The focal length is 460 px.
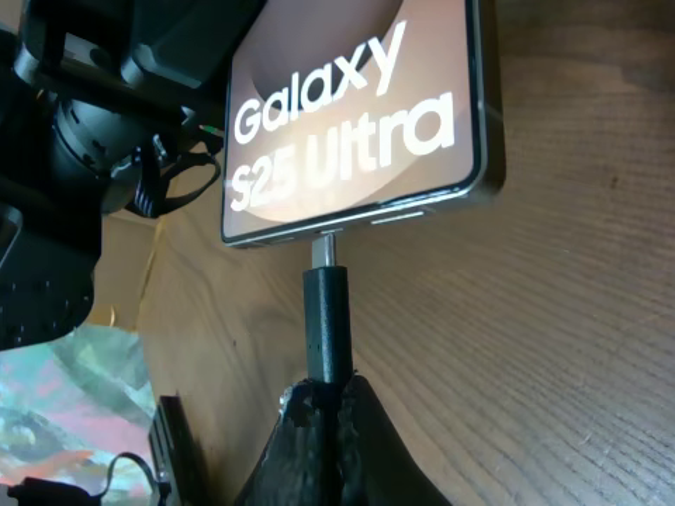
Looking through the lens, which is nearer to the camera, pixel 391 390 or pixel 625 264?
pixel 625 264

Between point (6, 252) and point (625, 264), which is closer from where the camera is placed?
point (625, 264)

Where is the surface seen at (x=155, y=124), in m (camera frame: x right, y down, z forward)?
(-0.062, -0.044, 0.153)

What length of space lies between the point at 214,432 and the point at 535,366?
35.5 cm

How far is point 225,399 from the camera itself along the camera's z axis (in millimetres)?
442

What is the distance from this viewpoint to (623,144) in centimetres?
17.9

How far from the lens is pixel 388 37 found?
0.298 feet

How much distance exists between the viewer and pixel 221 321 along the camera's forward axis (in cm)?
49.3

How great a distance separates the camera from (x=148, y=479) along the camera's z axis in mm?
473

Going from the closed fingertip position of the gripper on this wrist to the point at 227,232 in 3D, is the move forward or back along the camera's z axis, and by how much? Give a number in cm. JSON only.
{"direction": "forward", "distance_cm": 2.7}

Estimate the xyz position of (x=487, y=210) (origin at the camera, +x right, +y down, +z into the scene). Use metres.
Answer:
(0.073, -0.021, 0.227)

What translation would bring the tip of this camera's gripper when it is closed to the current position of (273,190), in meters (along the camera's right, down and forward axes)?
(-0.012, -0.050, 0.015)

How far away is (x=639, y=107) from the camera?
0.177m

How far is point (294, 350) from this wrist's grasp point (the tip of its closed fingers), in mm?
263

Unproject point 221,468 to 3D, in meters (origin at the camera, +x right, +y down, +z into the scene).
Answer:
(-0.108, 0.201, 0.419)

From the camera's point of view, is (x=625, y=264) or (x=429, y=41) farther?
(x=625, y=264)

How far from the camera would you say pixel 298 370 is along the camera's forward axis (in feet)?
1.118

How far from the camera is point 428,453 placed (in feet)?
0.738

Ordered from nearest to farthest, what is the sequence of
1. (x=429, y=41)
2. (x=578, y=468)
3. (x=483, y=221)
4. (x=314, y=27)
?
(x=429, y=41) < (x=314, y=27) < (x=578, y=468) < (x=483, y=221)

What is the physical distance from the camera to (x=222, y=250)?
536 mm

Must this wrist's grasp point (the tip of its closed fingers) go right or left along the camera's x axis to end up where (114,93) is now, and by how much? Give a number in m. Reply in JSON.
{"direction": "left", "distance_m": 0.066}

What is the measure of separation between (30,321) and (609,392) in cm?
23.8

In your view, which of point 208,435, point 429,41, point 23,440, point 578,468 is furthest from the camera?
point 23,440

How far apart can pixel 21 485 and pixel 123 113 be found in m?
0.326

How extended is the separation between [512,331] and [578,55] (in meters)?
0.125

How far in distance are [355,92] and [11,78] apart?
0.165m

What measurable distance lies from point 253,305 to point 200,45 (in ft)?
1.068
